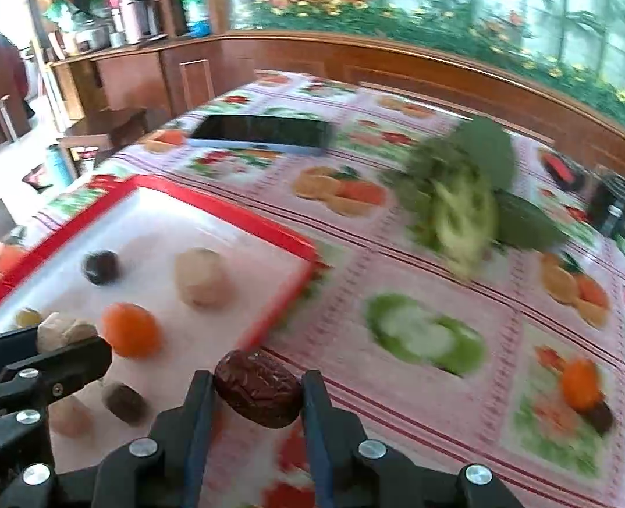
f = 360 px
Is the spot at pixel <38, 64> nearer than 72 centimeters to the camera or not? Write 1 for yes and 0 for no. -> 0
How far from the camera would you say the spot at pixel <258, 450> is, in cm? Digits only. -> 16.5
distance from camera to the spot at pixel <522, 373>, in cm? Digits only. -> 20.0
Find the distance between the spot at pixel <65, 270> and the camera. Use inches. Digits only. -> 9.8
